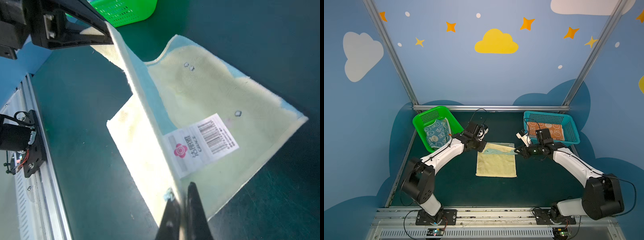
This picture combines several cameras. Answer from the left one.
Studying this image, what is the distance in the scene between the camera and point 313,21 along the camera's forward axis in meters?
0.19

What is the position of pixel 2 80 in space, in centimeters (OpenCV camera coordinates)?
(-57.3, -14.0, 61.0)

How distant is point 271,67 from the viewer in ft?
0.66

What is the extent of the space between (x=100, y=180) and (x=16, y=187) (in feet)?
0.95

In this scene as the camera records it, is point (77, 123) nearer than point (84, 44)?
No

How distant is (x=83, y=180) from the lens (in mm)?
333

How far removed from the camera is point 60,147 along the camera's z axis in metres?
0.40

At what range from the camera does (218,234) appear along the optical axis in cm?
19.1

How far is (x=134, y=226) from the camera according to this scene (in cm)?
25.2

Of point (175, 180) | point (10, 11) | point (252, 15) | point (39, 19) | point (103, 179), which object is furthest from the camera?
point (103, 179)

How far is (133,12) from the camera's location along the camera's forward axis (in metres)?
0.35

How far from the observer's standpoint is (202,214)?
0.07m

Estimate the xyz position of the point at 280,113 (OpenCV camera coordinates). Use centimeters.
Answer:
(15.7, -0.8, 17.9)

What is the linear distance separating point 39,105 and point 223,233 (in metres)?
0.58

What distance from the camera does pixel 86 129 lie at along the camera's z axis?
0.37 m

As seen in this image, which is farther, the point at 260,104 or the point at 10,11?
the point at 260,104

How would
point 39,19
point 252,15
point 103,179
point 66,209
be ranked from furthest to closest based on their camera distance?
point 66,209 > point 103,179 > point 252,15 > point 39,19

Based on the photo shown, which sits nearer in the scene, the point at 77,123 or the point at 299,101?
the point at 299,101

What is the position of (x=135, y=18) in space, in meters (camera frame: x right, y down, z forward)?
(-0.059, -0.240, 0.373)

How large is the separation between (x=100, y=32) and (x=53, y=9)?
0.04 m

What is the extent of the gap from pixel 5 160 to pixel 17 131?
145 mm

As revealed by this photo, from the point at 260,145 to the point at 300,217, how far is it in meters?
0.08

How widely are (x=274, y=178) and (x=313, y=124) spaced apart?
0.08m
